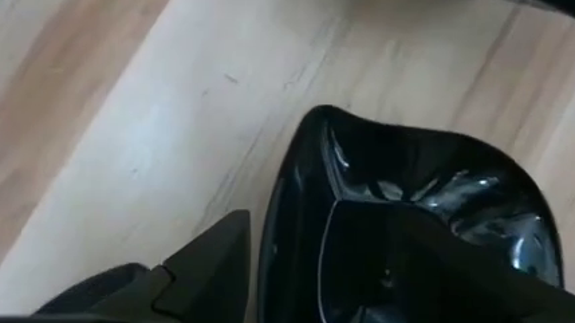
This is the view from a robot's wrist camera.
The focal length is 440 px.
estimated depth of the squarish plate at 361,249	5 inches
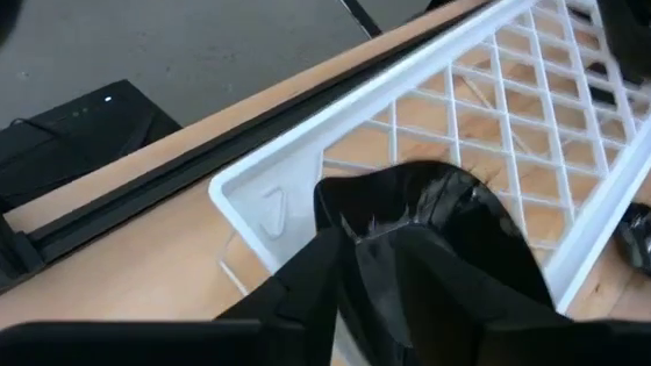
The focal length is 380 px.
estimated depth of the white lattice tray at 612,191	9 inches
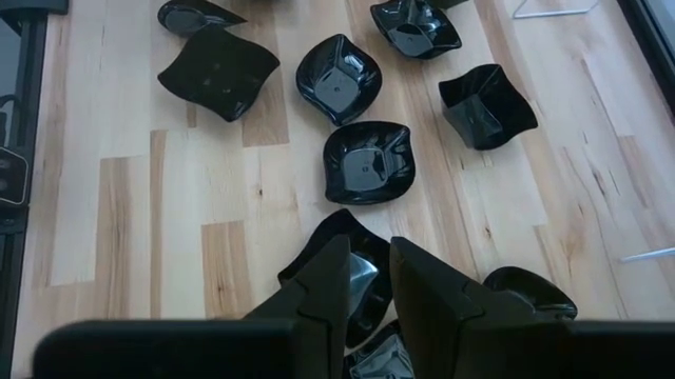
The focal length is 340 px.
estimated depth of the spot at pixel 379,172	13 inches
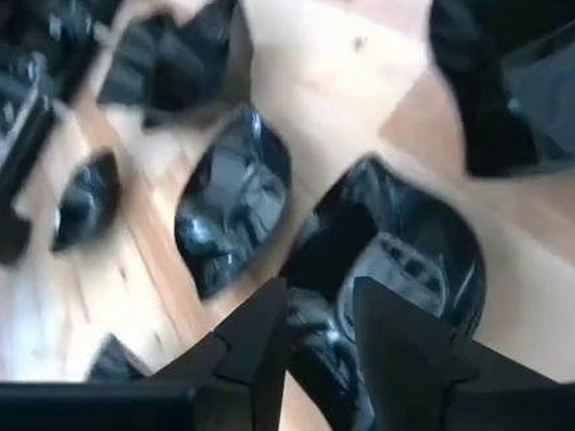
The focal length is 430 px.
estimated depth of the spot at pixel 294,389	8 inches
